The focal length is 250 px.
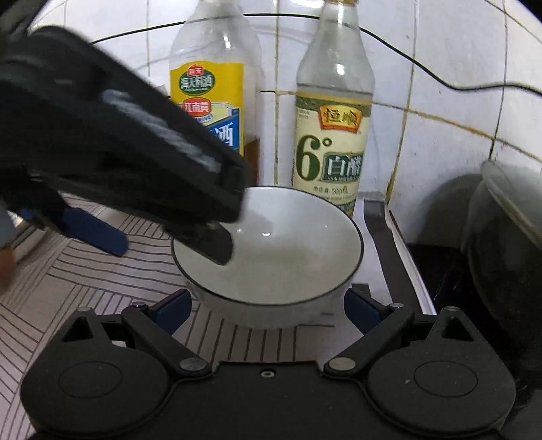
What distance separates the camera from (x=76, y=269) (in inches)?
7.81

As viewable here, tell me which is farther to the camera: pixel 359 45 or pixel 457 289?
pixel 457 289

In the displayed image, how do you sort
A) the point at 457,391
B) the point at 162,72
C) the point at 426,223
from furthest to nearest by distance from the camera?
the point at 426,223
the point at 162,72
the point at 457,391

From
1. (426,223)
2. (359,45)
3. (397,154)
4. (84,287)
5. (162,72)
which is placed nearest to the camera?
(359,45)

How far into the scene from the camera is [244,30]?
163mm

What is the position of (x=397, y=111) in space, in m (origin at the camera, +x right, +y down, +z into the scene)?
(0.141, -0.135, 0.230)

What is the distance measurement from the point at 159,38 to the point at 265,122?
16.3 cm

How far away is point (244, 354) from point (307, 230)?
106 millimetres

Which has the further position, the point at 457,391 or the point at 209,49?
the point at 209,49

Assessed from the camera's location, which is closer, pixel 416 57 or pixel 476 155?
pixel 416 57

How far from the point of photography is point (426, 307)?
17.2 centimetres

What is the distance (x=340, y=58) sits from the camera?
0.150 metres

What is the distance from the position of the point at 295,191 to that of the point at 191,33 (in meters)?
0.169

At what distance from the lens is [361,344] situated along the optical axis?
64mm

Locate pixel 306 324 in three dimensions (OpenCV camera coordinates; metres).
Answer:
(0.025, 0.063, 0.167)

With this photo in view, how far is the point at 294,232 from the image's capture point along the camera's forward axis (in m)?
0.205

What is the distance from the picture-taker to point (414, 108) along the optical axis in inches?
8.78

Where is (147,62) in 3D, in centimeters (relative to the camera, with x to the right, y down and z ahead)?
(-14.2, -19.7, 21.4)

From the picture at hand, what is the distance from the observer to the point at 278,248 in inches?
8.10

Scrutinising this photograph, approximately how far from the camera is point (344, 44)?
0.146 metres

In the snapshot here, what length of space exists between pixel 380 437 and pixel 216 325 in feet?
0.478

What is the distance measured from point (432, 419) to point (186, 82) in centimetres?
23.5
